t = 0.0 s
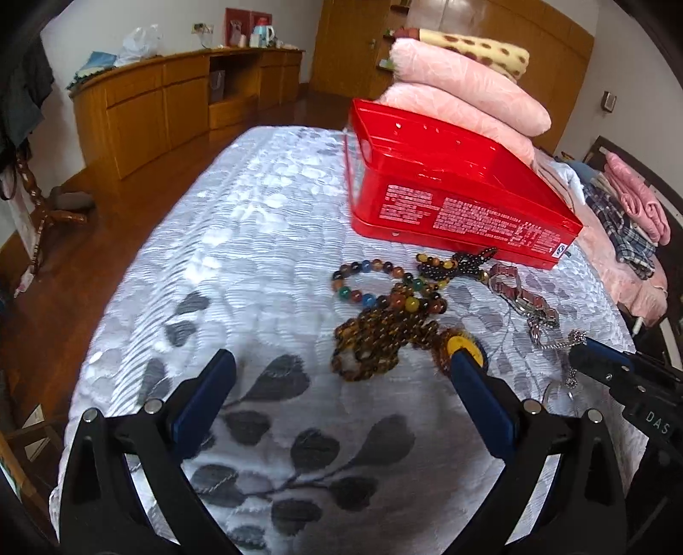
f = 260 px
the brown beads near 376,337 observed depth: 13 centimeters
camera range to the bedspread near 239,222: 19 centimeters
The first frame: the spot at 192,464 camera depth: 8 centimeters
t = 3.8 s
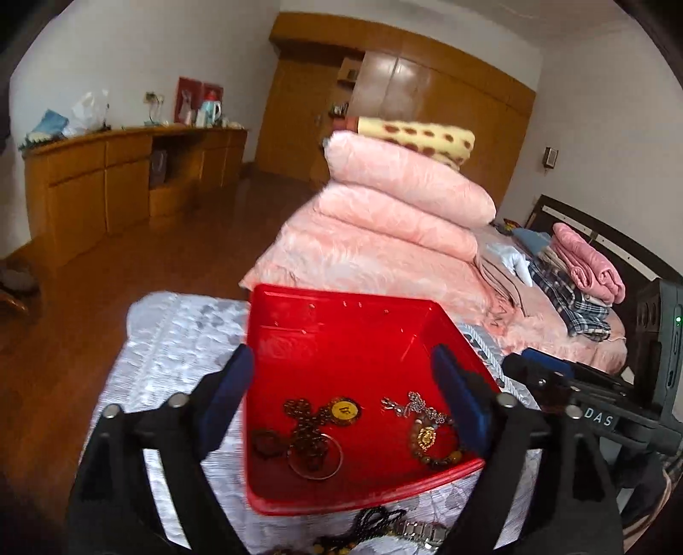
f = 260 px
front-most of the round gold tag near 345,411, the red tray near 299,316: the round gold tag
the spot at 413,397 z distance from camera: 28 centimeters
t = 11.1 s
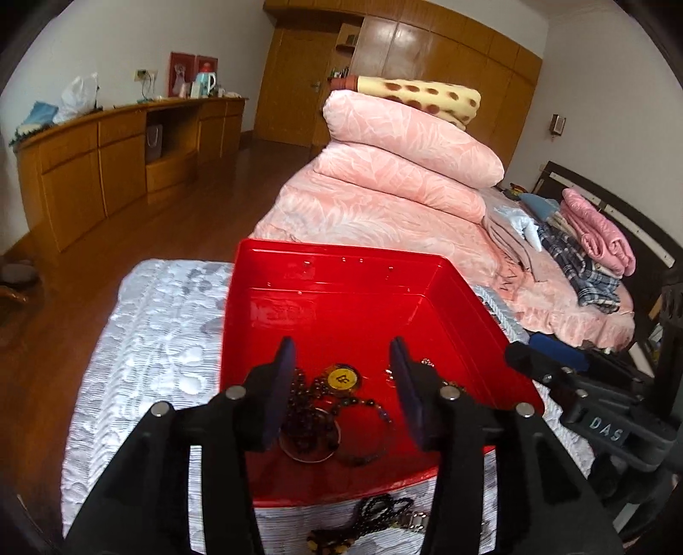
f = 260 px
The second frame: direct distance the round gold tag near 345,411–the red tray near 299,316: 13 centimeters
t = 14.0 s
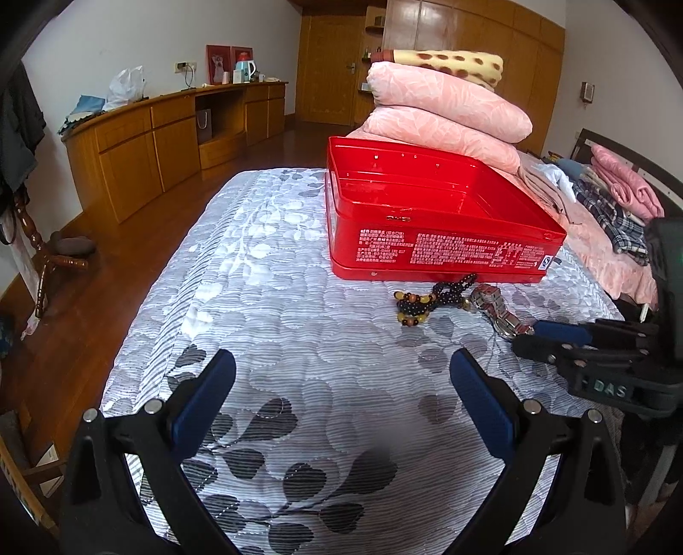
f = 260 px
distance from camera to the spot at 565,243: 34 centimeters
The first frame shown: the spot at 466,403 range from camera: 9 centimeters
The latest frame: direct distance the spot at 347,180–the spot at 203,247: 24 centimeters
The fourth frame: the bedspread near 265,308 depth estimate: 18 centimeters
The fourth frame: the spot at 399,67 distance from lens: 71 centimeters
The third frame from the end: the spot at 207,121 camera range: 165 centimeters
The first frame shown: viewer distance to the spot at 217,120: 141 centimeters
